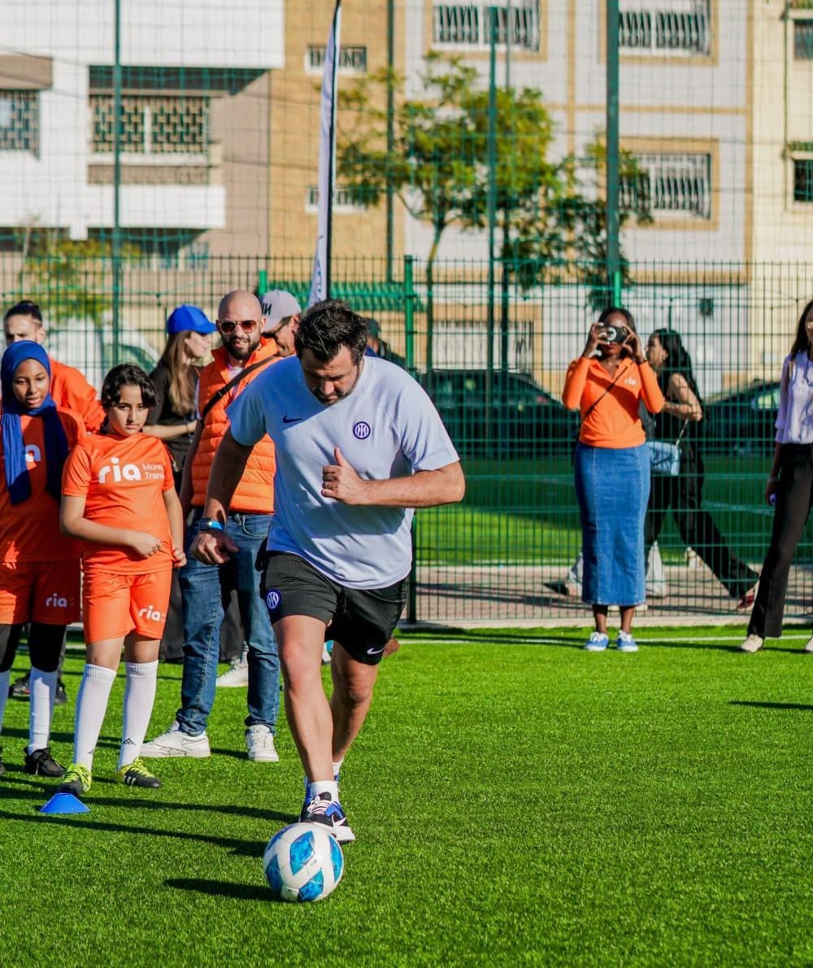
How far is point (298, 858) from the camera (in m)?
7.909
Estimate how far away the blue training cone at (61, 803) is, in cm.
1013.1
